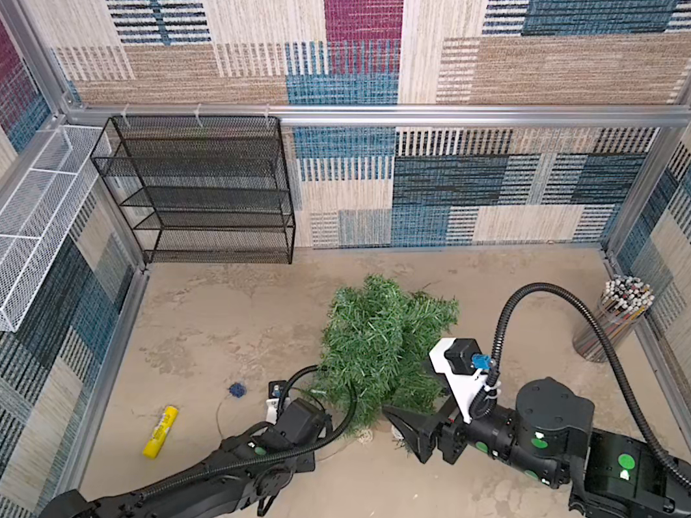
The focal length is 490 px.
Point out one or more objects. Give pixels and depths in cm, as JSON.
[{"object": "small green christmas tree", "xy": [379, 334], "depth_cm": 64.1}, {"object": "black wire shelf rack", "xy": [189, 189], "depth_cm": 113.1}, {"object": "cup of coloured pencils", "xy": [620, 303], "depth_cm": 89.7}]
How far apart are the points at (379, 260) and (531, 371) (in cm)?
44.1
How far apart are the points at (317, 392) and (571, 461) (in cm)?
45.5
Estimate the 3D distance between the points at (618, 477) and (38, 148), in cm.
100.6
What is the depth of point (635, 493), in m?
0.468
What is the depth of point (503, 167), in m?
1.105
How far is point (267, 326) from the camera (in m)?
1.091
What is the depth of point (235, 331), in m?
1.086
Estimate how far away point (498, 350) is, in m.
0.518
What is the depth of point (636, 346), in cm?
105.2
